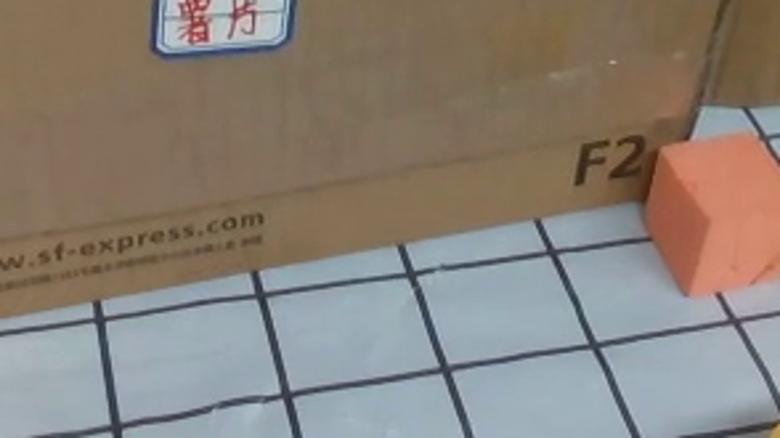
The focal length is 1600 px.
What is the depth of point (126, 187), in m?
0.455
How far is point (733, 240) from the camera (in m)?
0.513
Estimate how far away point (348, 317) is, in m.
0.498
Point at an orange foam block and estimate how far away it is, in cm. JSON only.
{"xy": [725, 211], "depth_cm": 50.8}
